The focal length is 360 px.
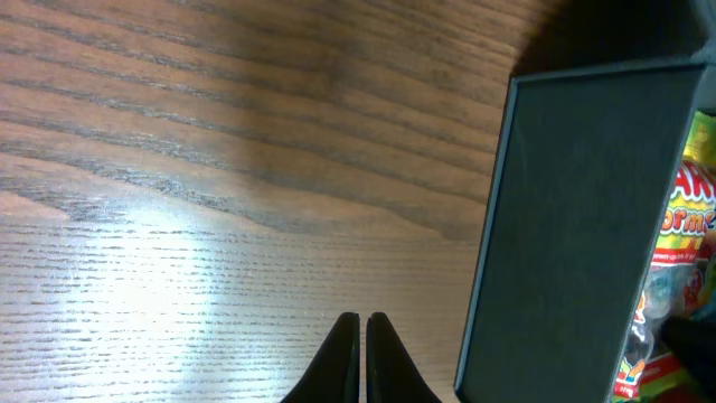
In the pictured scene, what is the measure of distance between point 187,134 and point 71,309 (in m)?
0.085

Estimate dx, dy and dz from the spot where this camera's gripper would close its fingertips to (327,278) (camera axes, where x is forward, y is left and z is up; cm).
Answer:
(8.0, 1.5, -0.3)

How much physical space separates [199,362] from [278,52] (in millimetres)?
142

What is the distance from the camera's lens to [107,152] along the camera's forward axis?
13.5 cm

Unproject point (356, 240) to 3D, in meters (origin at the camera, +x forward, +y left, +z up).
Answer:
(0.175, 0.002, -0.018)

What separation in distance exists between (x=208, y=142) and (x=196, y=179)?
16 millimetres

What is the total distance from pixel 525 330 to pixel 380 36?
5.77 inches

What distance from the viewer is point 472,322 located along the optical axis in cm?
20.4

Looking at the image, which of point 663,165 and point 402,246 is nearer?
point 663,165

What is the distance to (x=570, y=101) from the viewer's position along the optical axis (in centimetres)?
14.6

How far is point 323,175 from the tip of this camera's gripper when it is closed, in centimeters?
8.2

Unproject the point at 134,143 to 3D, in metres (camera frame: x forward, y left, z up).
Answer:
(0.137, 0.086, 0.022)

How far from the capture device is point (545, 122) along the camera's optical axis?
0.158 meters

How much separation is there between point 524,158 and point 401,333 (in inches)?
4.31

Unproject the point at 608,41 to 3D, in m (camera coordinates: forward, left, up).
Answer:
(0.189, -0.130, 0.084)

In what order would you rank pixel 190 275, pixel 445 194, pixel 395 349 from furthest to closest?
pixel 445 194, pixel 190 275, pixel 395 349

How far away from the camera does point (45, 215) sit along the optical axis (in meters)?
0.134

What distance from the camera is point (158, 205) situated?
145mm

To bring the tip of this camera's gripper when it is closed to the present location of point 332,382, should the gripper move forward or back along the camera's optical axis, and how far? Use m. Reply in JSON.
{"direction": "back", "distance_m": 0.035}

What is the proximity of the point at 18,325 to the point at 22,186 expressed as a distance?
5.6 centimetres

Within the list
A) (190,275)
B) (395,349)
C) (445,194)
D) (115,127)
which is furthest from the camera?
(445,194)

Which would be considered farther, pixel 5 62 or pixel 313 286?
pixel 313 286

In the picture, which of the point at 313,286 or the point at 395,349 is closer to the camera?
the point at 395,349

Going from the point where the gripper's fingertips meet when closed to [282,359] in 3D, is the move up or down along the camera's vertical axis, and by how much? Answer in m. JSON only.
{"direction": "down", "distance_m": 0.044}

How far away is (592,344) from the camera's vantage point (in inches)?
5.33

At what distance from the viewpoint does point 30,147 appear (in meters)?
0.128

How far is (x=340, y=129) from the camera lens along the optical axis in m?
0.159
